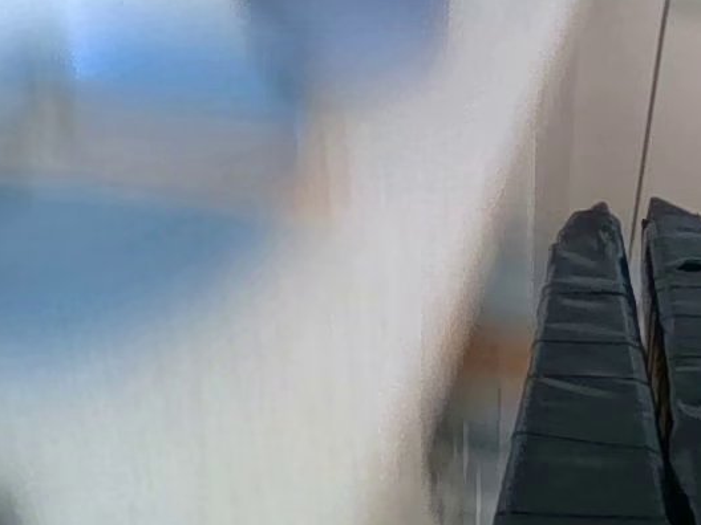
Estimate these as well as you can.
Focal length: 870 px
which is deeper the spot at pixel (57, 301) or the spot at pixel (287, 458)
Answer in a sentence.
The spot at pixel (57, 301) sits farther back.
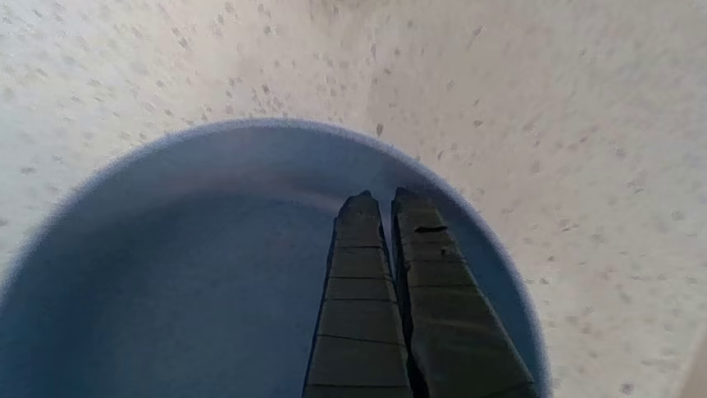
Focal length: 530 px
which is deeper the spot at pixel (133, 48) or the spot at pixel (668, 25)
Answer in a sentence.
The spot at pixel (668, 25) sits farther back.
